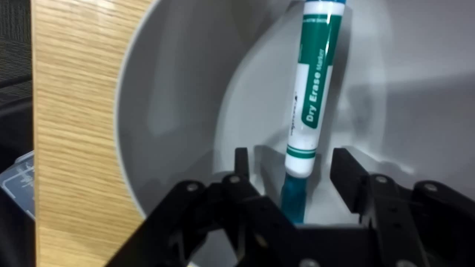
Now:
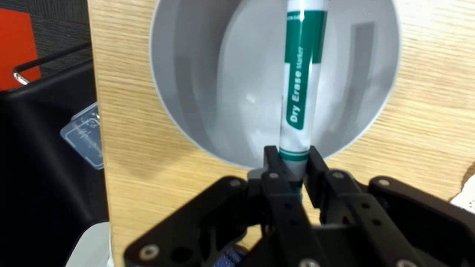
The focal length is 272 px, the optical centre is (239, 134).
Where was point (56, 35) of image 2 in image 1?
[19, 59]
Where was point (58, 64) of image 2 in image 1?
[16, 91]
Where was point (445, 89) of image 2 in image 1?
out of view
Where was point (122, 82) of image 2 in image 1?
[74, 139]
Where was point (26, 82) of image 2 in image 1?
out of view
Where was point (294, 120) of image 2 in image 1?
moved
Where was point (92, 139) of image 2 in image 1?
hidden
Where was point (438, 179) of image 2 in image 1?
out of view
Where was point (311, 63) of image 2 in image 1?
moved
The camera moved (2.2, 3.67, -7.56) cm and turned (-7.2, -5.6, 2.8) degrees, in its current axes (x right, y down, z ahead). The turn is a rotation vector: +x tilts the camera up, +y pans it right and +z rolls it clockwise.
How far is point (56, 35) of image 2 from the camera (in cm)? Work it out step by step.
Same point in image 1: (19, 59)
Lens distortion: small
With the camera's turn undone = (19, 59) rotated by (7.2, 5.6, -2.8) degrees = (48, 38)
Parallax in x = 48 − 56 = -8 px, too small to triangulate
Depth by eye ≈ 100.7 cm
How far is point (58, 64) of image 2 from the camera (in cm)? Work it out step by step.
Same point in image 1: (16, 91)
Lens distortion: small
With the camera's turn undone = (16, 91) rotated by (7.2, 5.6, -2.8) degrees = (50, 69)
Parallax in x = 50 − 58 = -8 px, too small to triangulate
Depth by eye ≈ 104.1 cm
